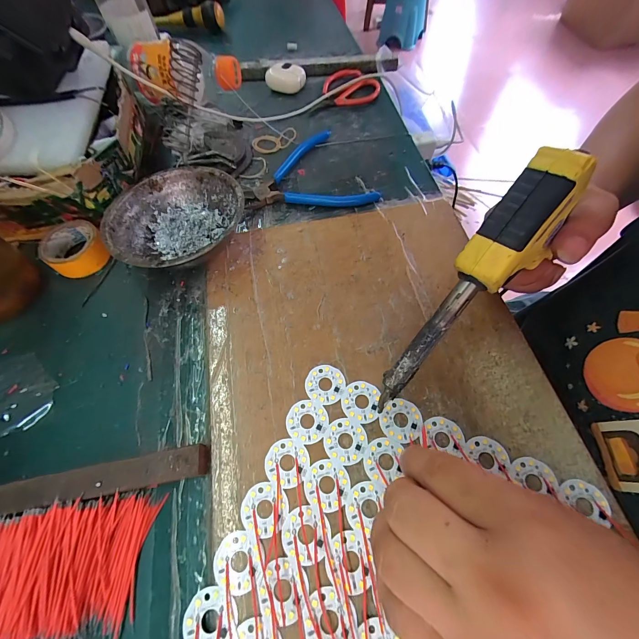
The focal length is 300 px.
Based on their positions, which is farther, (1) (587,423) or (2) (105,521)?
(1) (587,423)

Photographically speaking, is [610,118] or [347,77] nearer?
[610,118]

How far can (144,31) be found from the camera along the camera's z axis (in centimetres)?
39.6

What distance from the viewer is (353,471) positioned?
20.7 centimetres

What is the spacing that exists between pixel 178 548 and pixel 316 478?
98 mm

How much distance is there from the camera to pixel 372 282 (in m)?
0.280

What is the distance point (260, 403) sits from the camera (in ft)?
0.753

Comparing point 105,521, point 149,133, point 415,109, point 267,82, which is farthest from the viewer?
point 415,109

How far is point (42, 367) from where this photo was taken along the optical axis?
0.252 meters

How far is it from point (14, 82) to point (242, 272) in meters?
0.285

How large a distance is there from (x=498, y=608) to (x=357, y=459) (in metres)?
0.114

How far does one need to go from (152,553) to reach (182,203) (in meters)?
0.306

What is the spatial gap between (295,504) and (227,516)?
45 millimetres

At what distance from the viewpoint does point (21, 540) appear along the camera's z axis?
17.8cm

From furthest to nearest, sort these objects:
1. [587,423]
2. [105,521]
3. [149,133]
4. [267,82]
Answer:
1. [267,82]
2. [149,133]
3. [587,423]
4. [105,521]

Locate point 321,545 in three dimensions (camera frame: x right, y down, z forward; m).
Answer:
(0.001, 0.141, 0.187)

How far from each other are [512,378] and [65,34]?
0.483m

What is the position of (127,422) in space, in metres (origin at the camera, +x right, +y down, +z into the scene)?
(-0.148, 0.079, 0.230)

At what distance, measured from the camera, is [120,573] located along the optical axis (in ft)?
0.609

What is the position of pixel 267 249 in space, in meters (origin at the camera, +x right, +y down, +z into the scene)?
(-0.053, -0.070, 0.302)

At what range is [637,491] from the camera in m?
0.189

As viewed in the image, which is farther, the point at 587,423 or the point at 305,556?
the point at 587,423

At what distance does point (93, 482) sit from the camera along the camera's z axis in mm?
198
